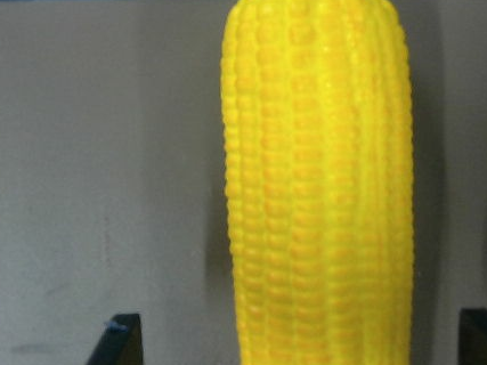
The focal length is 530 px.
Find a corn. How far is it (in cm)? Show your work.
Position in the image: (315, 86)
Edges: (225, 183), (411, 179)
Size in the image = sqrt((411 - 225)**2 + (183 - 179)**2) = 186 px
Actual size ~ 4.8 cm
Depth = focal length * actual size / size in the image = 530 * 4.8 / 186 = 13.7 cm
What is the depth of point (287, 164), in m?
0.13
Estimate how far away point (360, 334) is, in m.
0.13
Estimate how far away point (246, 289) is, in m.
0.14
